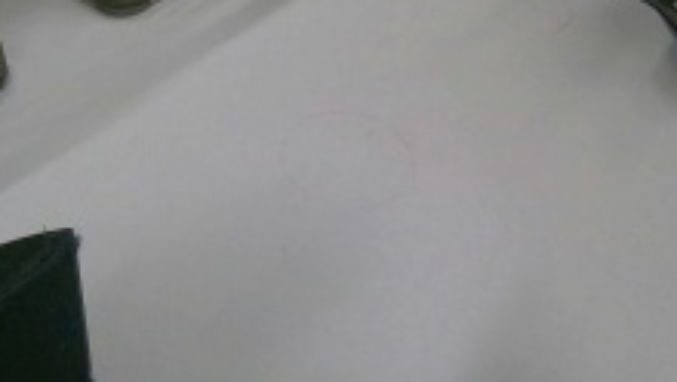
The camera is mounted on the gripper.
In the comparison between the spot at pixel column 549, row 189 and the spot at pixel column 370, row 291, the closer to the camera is the spot at pixel column 370, row 291.
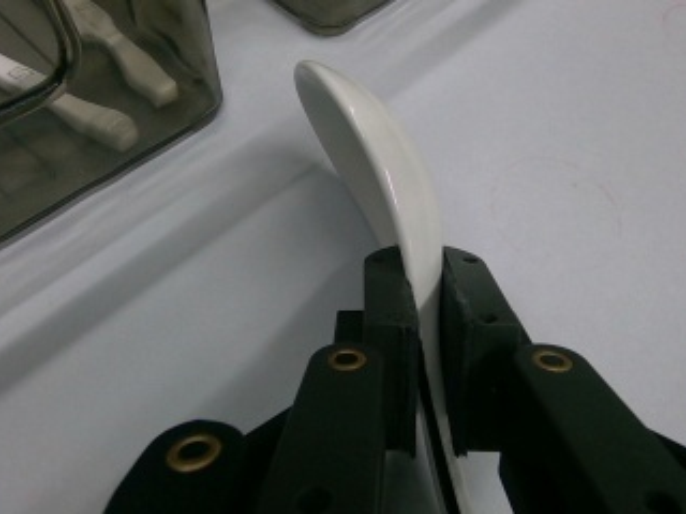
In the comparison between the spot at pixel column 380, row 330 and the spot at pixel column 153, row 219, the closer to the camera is the spot at pixel column 380, row 330.
